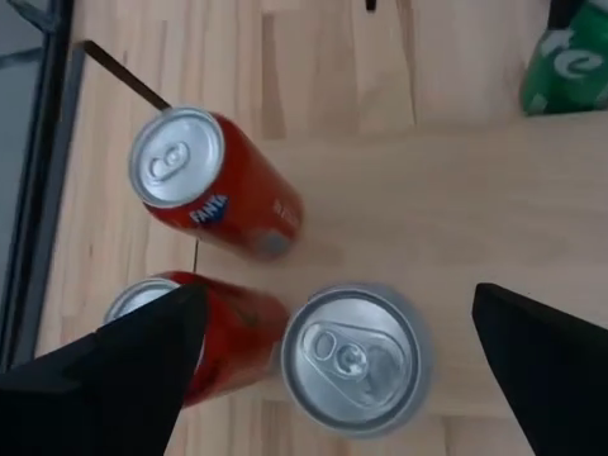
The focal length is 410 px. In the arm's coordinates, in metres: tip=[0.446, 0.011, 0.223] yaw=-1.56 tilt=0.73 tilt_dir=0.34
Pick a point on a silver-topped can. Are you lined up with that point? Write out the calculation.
Silver-topped can: at (352, 359)
Going straight down, the gripper lands at: (371, 322)
Gap right in the image ≈ -0.007 m
Gap up in the image ≈ -0.012 m
Image right, in the arm's axes = (cos(yaw), sin(yaw)) = (cos(-1.56), sin(-1.56)) = (0.011, -1.000)
Image up, in the arm's axes = (-sin(yaw), cos(yaw)) = (1.000, 0.011)
Move = gap right × image right + gap up × image up = -0.007 × (0.011, -1.000) + (-0.012) × (1.000, 0.011) = (-0.012, 0.007) m
Target = tip + move = (0.446, 0.011) + (-0.012, 0.007) = (0.434, 0.018) m
Distance to move = √((-0.012)² + 0.007²) = 0.014 m
Lined up (within 0.02 m)? 0.014 < 0.02, so yes
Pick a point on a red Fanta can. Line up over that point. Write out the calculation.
Red Fanta can: at (210, 184)
Going straight down, the gripper lands at: (371, 322)
Gap right in the image ≈ -0.067 m
Gap up in the image ≈ 0.063 m
Image right, in the arm's axes = (cos(yaw), sin(yaw)) = (cos(-1.56), sin(-1.56)) = (0.011, -1.000)
Image up, in the arm's axes = (-sin(yaw), cos(yaw)) = (1.000, 0.011)
Move = gap right × image right + gap up × image up = -0.067 × (0.011, -1.000) + 0.063 × (1.000, 0.011) = (0.062, 0.068) m
Target = tip + move = (0.446, 0.011) + (0.062, 0.068) = (0.508, 0.079) m
Distance to move = √(0.062² + 0.068²) = 0.092 m
Lined up before moving (within 0.02 m)? 0.092 ≥ 0.02, so no
